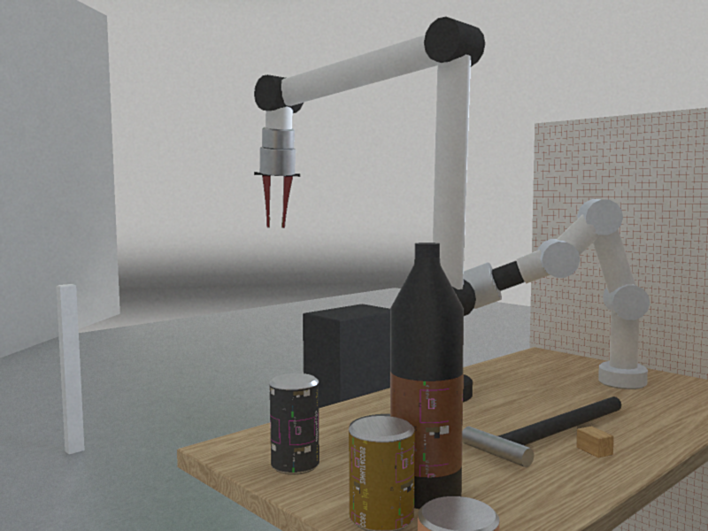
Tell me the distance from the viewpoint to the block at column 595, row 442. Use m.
0.942

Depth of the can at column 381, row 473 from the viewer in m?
0.723

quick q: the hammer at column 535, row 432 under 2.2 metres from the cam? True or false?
true

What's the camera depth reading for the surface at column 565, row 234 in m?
1.248

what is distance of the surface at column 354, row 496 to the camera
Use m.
0.744

